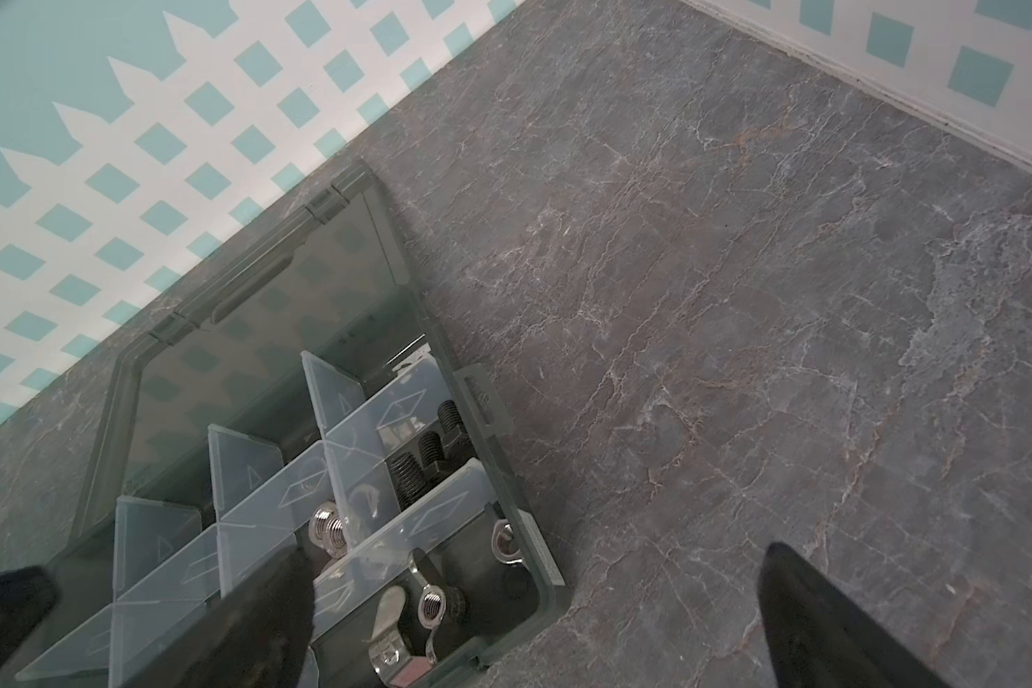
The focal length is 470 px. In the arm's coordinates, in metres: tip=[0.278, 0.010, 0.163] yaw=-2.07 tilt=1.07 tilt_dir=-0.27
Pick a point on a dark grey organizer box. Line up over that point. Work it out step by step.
Dark grey organizer box: at (153, 493)
Spot straight below the gripper: (661, 602)
Offset right in the image ≈ -0.315 m
Offset up in the image ≈ 0.064 m
Image right, in the arm's axes = (cos(yaw), sin(yaw)) = (cos(-2.07), sin(-2.07)) = (-0.479, -0.878)
Image up, in the arm's axes = (-sin(yaw), cos(yaw)) = (0.878, -0.479)
Move = offset right × image right + offset up × image up = -0.315 × (-0.479, -0.878) + 0.064 × (0.878, -0.479) = (0.207, 0.246) m
Target = tip + move = (0.278, 0.010) + (0.207, 0.246) = (0.485, 0.256) m
Length of the move = √(0.207² + 0.246²) = 0.322 m
Lined up before the move (within 0.02 m)? 0.322 ≥ 0.02, so no
